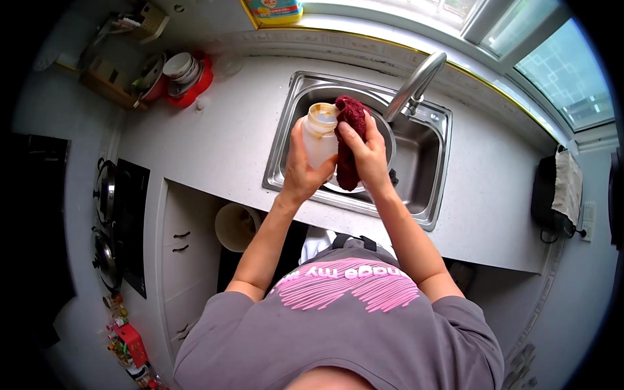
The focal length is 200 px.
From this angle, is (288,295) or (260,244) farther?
(260,244)

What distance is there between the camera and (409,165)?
2.430 ft

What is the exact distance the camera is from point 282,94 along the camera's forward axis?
64.5cm

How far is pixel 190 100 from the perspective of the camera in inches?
26.96

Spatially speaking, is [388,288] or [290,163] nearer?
[388,288]

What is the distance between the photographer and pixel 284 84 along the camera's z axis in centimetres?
64.8

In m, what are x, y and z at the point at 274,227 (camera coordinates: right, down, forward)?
(-0.065, 0.056, 0.348)

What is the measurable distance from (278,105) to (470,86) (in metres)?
0.688

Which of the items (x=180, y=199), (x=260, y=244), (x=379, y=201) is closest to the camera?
(x=379, y=201)

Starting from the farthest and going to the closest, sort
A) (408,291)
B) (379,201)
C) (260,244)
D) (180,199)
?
(180,199) → (260,244) → (379,201) → (408,291)

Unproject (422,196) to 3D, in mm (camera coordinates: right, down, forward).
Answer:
(430, 3, 713)

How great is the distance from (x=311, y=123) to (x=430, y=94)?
0.578 m

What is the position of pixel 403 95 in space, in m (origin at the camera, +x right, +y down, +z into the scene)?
(0.155, -0.170, 0.293)

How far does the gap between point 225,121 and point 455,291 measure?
0.818 metres

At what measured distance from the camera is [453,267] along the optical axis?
1.032m

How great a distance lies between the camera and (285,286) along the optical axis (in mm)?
241

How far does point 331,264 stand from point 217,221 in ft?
3.531

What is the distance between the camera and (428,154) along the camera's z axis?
70.4cm

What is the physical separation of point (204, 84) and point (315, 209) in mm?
690

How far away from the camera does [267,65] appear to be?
65.2 centimetres

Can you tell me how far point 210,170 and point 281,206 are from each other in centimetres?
47.8

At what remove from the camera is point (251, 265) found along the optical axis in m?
0.354
